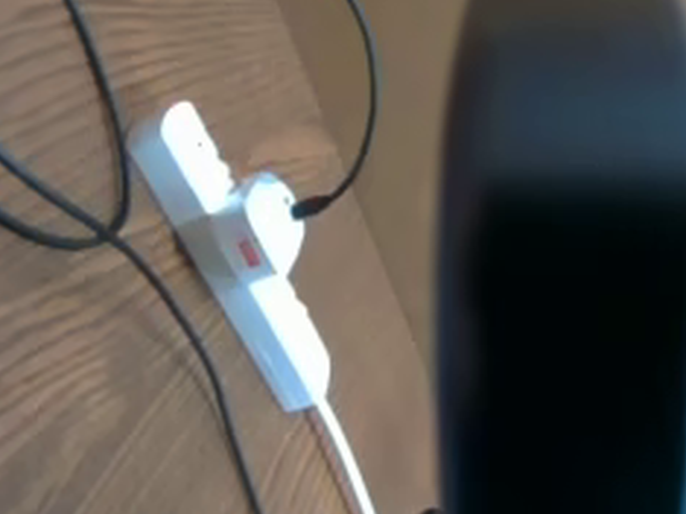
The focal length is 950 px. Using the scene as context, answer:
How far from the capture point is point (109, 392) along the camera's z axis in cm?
45.6

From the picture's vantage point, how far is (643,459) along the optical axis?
45mm

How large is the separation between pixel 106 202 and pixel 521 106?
48.6cm

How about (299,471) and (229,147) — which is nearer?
(299,471)

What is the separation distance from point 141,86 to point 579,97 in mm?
574

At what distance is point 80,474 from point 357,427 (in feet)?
1.145

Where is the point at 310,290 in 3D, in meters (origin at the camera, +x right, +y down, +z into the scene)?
(-0.022, 0.026, 0.749)

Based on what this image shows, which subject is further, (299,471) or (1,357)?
(299,471)

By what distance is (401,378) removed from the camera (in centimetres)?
90.1

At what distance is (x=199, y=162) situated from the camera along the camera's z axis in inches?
22.44

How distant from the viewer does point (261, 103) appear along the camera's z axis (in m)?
0.797

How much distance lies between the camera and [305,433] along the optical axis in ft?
2.131

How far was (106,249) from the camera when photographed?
19.66 inches

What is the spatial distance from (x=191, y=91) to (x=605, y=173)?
64.4cm

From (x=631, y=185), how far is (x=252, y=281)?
0.538 m

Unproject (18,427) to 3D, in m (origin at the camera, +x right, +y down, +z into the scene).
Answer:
(-0.124, 0.067, 0.391)

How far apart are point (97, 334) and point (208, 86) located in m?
0.282

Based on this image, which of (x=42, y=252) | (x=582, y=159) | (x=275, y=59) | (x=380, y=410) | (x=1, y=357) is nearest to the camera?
(x=582, y=159)

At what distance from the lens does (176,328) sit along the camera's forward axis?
538 mm

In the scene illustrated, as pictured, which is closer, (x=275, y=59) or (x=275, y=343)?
(x=275, y=343)

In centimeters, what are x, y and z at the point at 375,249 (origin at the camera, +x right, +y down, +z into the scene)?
(3.5, -0.7, 96.8)

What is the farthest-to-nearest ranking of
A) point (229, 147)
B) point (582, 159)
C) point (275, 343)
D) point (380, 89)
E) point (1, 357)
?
point (380, 89) > point (229, 147) > point (275, 343) > point (1, 357) > point (582, 159)

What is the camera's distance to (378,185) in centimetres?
97.8
